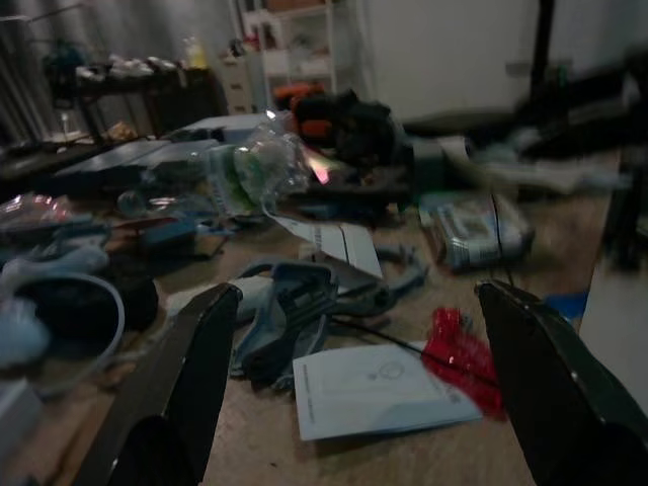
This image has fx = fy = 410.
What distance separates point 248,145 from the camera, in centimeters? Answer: 40.4 centimeters
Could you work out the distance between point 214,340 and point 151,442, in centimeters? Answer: 2.7 centimeters
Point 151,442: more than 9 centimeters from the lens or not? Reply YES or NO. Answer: NO
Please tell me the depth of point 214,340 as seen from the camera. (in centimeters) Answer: 8.9 centimeters
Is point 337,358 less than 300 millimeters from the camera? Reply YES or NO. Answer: YES
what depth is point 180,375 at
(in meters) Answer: 0.072 meters
